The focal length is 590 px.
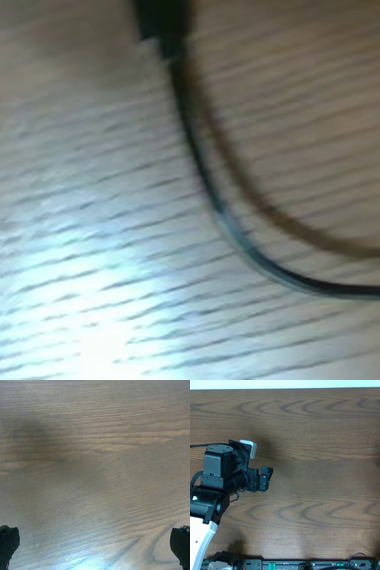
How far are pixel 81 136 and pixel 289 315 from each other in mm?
83

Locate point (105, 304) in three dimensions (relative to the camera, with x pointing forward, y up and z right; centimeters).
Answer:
(18.1, -3.5, -2.6)

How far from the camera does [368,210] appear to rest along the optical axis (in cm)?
17.3

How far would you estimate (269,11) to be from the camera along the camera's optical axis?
158 mm

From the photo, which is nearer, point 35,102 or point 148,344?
point 35,102

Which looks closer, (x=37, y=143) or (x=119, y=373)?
(x=37, y=143)

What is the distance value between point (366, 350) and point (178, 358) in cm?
5.9

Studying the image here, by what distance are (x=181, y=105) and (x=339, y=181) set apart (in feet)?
0.164

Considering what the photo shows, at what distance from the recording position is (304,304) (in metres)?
0.181

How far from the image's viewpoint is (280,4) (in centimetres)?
15.7

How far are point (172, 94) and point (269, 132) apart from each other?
0.095 ft

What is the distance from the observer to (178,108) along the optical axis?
0.165m

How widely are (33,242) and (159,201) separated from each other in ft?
0.130

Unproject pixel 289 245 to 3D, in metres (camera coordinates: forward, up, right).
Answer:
(0.176, -0.017, 0.030)

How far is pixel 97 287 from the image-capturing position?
18.0cm

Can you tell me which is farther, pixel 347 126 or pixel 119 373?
pixel 119 373

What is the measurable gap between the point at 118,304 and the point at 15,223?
0.128 feet

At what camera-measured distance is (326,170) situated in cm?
16.9

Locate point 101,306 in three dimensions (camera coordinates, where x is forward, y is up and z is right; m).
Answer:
(0.182, -0.036, -0.027)

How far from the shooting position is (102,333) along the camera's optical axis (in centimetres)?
18.4

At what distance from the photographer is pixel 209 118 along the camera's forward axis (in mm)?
165
